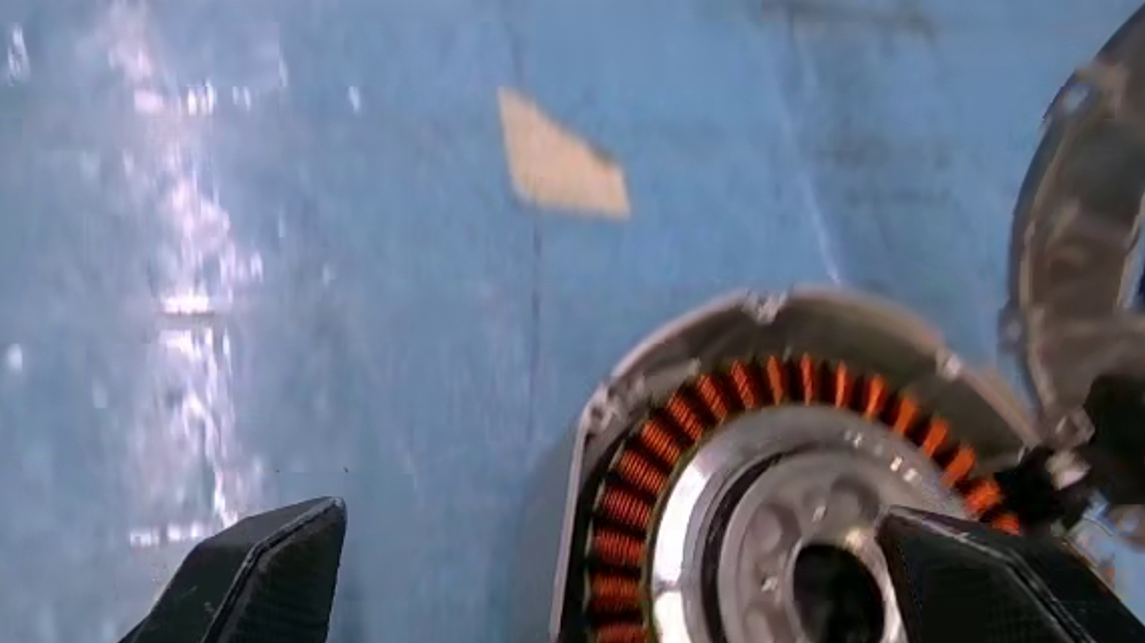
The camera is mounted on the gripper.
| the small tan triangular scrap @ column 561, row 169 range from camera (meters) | 0.17 |
